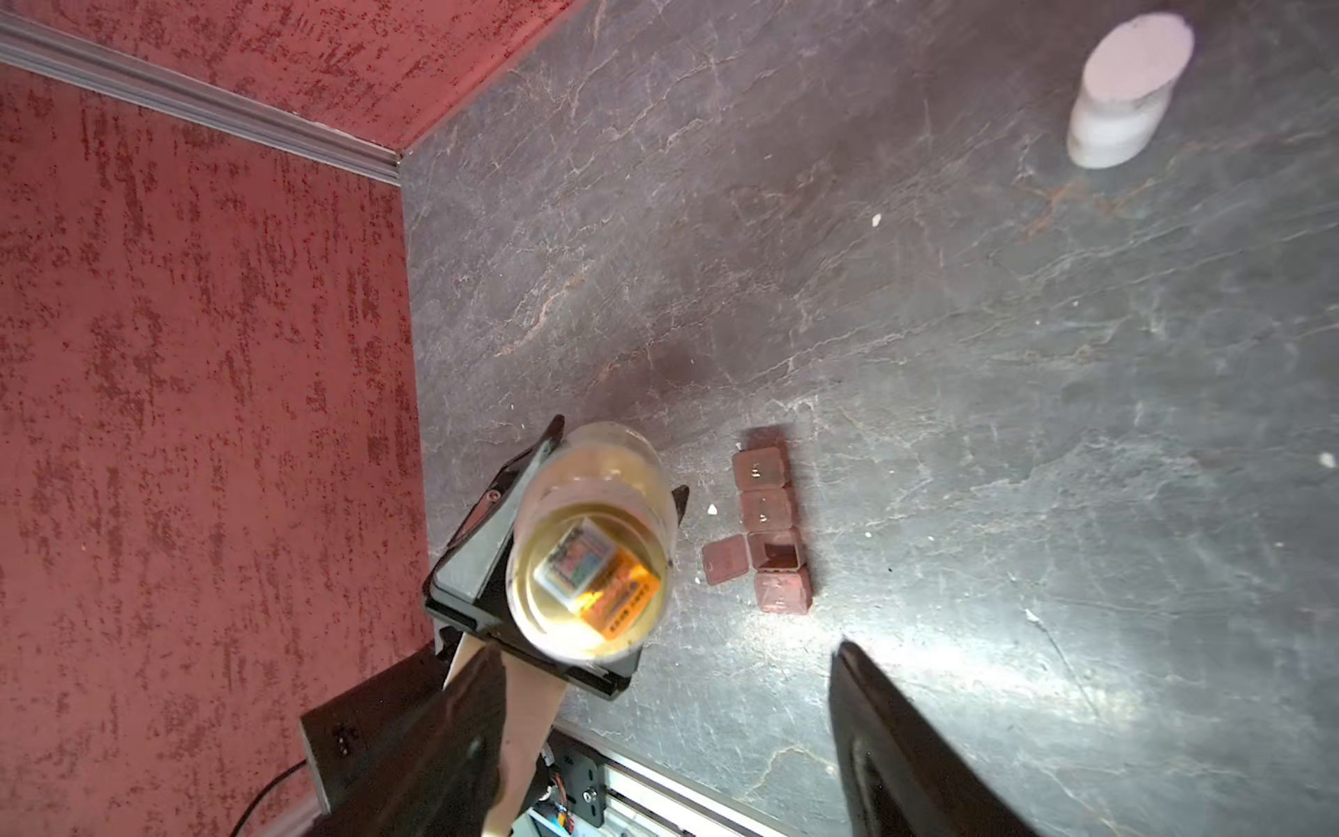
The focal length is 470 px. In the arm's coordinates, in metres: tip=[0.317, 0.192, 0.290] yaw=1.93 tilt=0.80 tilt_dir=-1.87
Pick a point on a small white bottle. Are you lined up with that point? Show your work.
Small white bottle: pixel (1141, 56)
Where the gripper would land if lowered vertically: (922, 484)
Error right in the image ≈ 0.092 m
Error up in the image ≈ 0.179 m
Image right, in the arm's axes = (cos(yaw), sin(yaw)) = (cos(1.93), sin(1.93)) = (-0.352, 0.936)
Image up, in the arm's axes = (-sin(yaw), cos(yaw)) = (-0.936, -0.352)
Move = error right · image right + error up · image up = 0.092 · (-0.352, 0.936) + 0.179 · (-0.936, -0.352) = (-0.200, 0.023) m
Target = tip + move = (0.317, 0.192) + (-0.200, 0.023) = (0.117, 0.215) m
Distance to move = √((-0.200)² + 0.023²) = 0.201 m
Lined up (within 0.02 m)? 0.201 ≥ 0.02, so no
